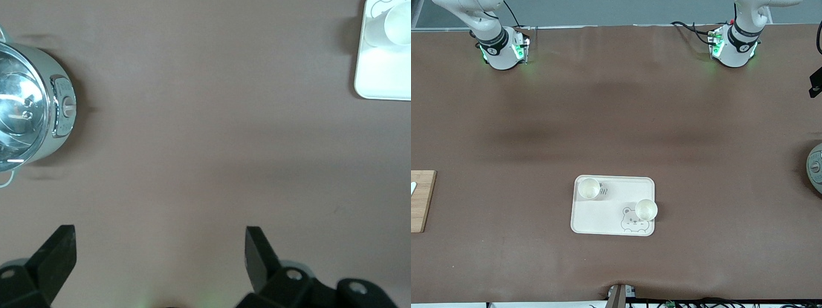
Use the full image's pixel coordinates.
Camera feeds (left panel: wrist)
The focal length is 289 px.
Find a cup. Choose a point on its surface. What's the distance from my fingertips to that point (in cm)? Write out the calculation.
Where the fingertips would meet: at (160, 241), depth ≈ 16.4 cm
Cup: at (401, 23), depth ≈ 57.8 cm
Ahead = object depth - fingertip depth = 57.8 - 16.4 = 41.4 cm
Right of the fingertips ≈ 46.0 cm
Down from the fingertips ≈ -28.4 cm
Straight-line distance = √(ahead² + right² + down²) = √(41.4² + 46.0² + (-28.4)²) = 68.1 cm
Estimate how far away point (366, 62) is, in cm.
59.1
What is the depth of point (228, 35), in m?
0.604
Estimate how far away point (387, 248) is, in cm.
65.8
